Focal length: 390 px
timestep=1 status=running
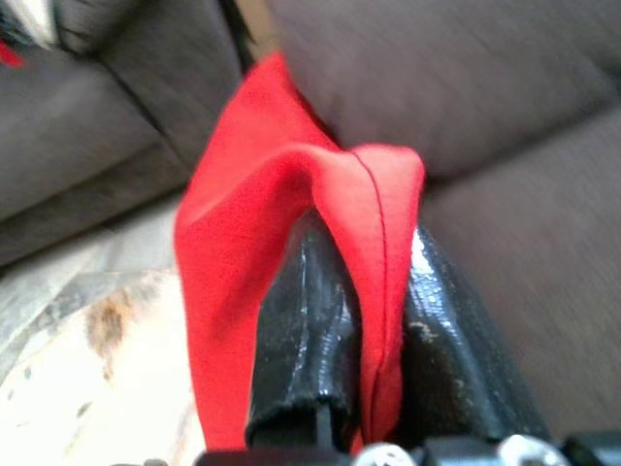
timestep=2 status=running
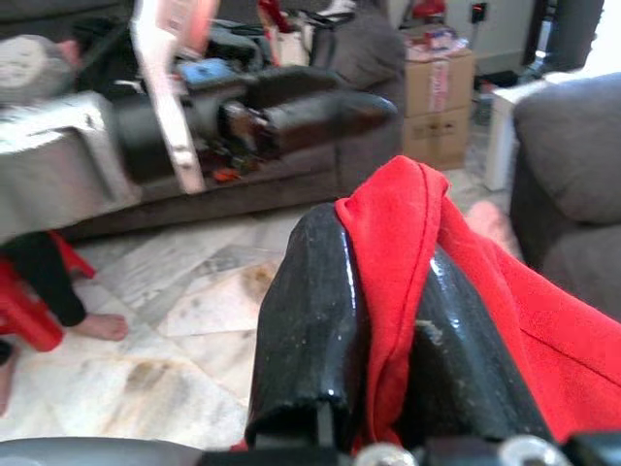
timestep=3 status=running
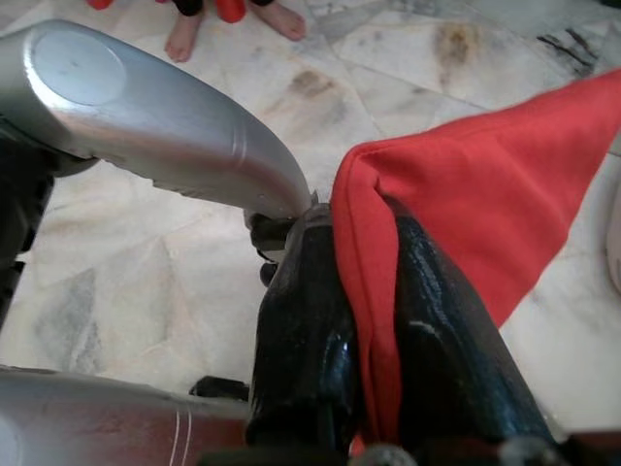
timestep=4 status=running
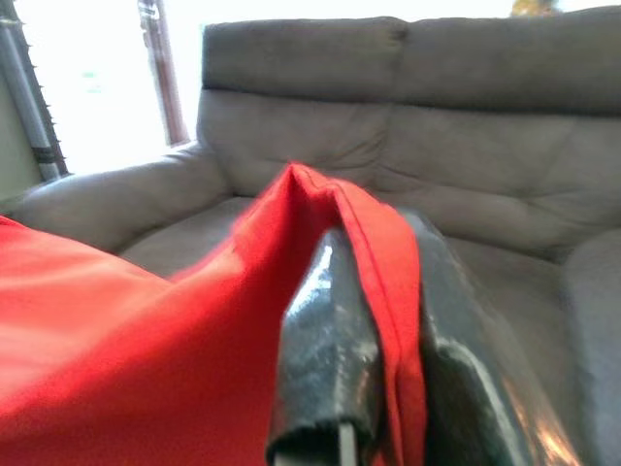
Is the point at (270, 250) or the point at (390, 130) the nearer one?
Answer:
The point at (270, 250) sits closer.
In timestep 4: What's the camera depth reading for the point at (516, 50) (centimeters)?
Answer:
Looks like 82.9 cm.
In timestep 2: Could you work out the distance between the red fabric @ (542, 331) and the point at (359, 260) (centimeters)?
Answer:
Looks like 6.8 cm.
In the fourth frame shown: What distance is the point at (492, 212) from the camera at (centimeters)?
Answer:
Approximately 87.6 cm.
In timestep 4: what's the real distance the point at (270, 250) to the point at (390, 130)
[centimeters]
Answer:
Roughly 96.1 cm in a straight line.
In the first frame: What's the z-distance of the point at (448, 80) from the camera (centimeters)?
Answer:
The depth is 19.9 cm.
